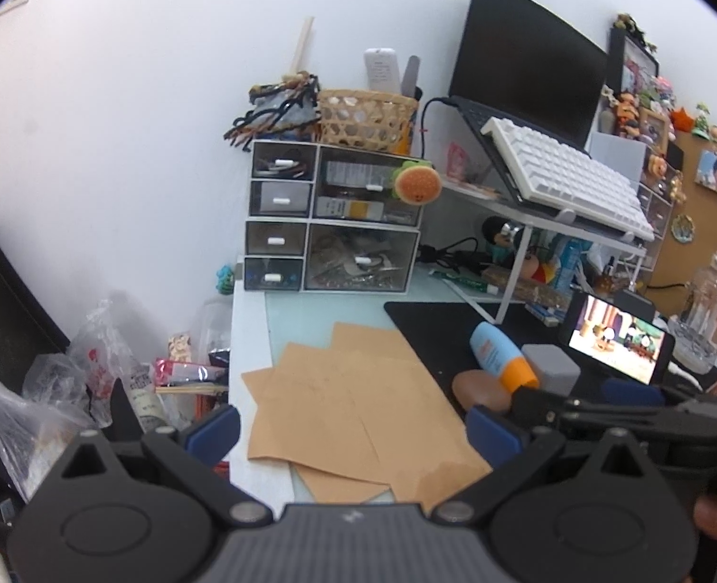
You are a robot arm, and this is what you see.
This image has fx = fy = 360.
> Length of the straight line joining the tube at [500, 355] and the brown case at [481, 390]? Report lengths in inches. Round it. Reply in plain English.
The straight-line distance between the tube at [500, 355] and the brown case at [481, 390] is 2 inches.
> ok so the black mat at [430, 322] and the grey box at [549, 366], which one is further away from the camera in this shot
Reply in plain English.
Between the black mat at [430, 322] and the grey box at [549, 366], the greater distance from the camera belongs to the black mat.
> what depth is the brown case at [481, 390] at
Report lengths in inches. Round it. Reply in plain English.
The distance between the lens and the brown case at [481, 390] is 10 inches.
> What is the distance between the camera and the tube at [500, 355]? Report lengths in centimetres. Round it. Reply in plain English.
Looking through the camera, the tube at [500, 355] is about 30 centimetres away.
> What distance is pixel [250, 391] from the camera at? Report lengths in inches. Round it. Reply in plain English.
From where the picture was taken, pixel [250, 391] is about 10 inches away.
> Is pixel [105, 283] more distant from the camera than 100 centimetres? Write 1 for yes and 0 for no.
0
